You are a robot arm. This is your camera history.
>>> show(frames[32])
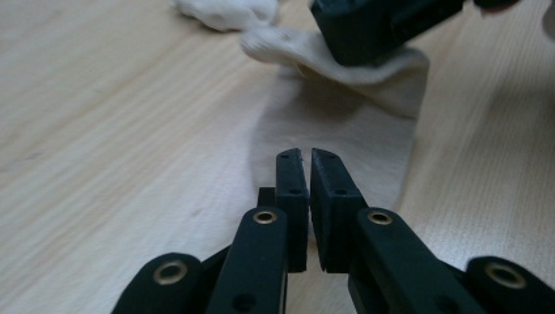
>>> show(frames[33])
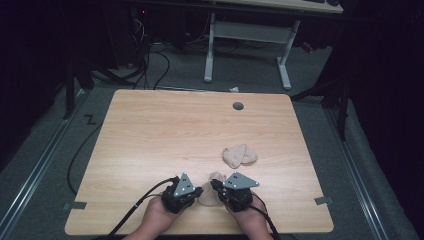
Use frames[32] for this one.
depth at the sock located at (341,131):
0.156m
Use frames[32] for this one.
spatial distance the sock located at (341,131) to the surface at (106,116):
0.135m
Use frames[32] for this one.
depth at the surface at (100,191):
0.139m
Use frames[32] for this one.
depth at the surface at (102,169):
0.145m
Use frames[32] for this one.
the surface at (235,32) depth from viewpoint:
0.211m
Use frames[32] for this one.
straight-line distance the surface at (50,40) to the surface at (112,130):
0.108m
